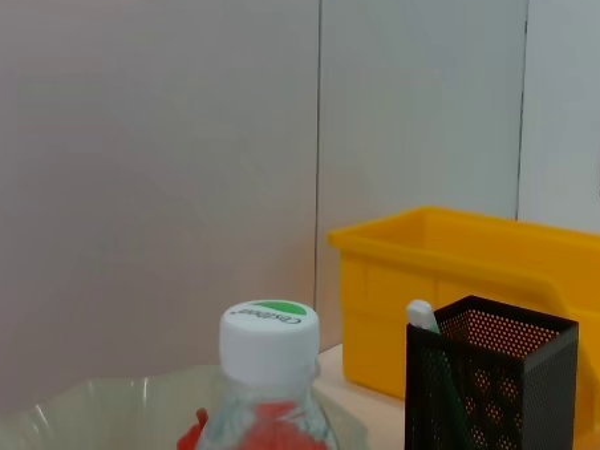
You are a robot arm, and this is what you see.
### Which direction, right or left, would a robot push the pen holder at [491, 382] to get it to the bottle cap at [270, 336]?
left

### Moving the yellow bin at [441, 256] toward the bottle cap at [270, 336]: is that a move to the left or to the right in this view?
left

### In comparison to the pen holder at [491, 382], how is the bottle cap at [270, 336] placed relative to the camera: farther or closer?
closer

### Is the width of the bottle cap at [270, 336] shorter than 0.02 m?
no

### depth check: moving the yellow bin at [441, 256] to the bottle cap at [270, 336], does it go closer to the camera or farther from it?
closer

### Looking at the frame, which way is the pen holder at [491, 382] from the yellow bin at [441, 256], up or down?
down

